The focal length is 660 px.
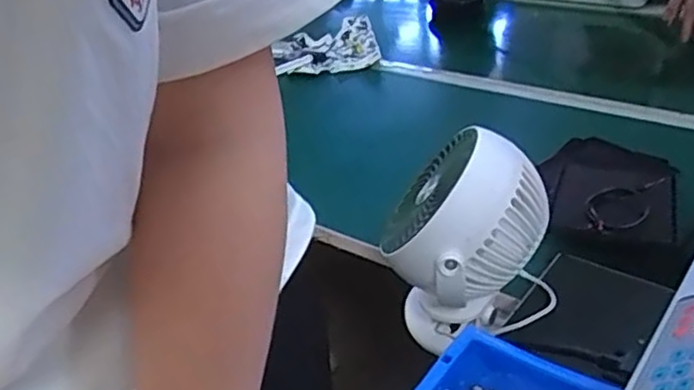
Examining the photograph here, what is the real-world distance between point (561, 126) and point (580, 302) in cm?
43.7

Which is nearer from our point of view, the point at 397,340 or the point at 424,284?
the point at 424,284

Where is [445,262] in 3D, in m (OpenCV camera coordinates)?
(0.076, 0.052, 0.506)

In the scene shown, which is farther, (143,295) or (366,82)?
(366,82)

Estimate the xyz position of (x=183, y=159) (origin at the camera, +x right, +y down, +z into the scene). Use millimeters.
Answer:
(-67, -15, 271)

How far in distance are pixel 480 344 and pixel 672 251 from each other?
0.259 meters

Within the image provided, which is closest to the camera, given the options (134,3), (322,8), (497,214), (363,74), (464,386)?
(134,3)

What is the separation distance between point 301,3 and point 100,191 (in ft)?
0.336

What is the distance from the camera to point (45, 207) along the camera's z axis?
206 millimetres

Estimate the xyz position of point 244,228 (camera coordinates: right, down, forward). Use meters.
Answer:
(-0.042, 0.014, 0.270)

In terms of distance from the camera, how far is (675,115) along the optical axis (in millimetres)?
896

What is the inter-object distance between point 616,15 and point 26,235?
143.9 centimetres

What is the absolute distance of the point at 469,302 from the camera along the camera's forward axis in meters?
0.558

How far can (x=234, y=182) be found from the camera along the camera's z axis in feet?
0.886

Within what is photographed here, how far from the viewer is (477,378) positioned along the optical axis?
0.445 meters

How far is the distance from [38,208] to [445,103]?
1007mm

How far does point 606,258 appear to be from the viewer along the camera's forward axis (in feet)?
2.031

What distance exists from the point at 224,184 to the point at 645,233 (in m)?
0.488

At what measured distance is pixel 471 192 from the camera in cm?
50.7

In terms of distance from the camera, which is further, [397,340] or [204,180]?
[397,340]

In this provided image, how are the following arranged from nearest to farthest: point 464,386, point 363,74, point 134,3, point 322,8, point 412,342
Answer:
1. point 134,3
2. point 322,8
3. point 464,386
4. point 412,342
5. point 363,74

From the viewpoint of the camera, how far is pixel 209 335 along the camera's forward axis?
0.886 feet

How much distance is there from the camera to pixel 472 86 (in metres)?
1.120
